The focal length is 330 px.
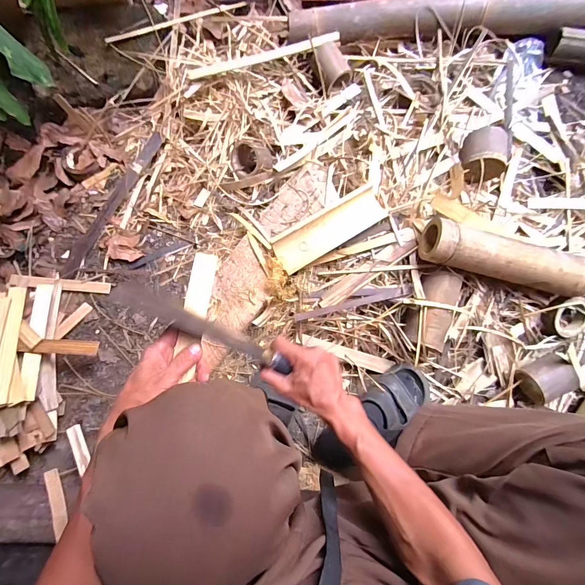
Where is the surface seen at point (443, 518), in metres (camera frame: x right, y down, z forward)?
(0.162, 0.243, 0.332)

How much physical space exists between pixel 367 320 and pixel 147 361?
0.43 metres

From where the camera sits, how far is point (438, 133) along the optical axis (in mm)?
744

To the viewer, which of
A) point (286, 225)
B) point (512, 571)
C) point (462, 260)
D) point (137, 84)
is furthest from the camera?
point (137, 84)

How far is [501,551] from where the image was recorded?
0.34m

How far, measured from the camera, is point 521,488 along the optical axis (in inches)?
13.48

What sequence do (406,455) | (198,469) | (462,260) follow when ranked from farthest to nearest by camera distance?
(462,260)
(406,455)
(198,469)

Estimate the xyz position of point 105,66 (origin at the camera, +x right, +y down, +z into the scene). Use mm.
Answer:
(-405, -484, 759)

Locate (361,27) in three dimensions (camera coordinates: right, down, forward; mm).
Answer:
(156, -588, 786)

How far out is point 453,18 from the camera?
76.1 cm

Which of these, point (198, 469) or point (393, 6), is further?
point (393, 6)

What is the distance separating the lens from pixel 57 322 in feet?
2.25

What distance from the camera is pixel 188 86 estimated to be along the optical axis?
77.6 centimetres

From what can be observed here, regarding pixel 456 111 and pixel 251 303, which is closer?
pixel 251 303

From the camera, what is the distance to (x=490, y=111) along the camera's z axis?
0.75 meters

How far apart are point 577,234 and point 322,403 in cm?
67.9

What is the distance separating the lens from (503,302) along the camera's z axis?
2.249 feet

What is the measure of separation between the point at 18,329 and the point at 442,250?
804mm

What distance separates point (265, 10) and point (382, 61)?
31.9cm

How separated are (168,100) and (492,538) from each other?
3.205 feet

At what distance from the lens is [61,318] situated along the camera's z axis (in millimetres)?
693

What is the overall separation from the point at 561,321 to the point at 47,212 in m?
1.15

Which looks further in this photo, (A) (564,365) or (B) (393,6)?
(B) (393,6)
